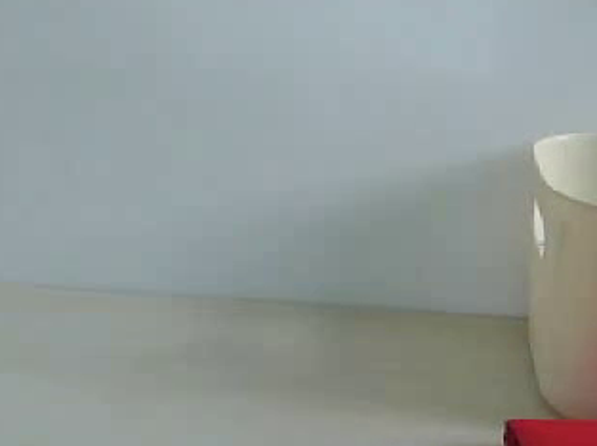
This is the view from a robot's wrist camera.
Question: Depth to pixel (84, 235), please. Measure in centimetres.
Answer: approx. 71.0 cm

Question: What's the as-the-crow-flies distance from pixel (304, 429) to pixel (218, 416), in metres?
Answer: approx. 0.053 m

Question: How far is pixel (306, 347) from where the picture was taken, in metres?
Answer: approx. 0.634 m

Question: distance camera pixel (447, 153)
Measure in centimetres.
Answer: approx. 64.3 cm

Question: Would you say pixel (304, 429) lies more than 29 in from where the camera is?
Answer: nope

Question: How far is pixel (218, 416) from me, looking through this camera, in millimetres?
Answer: approx. 551 mm

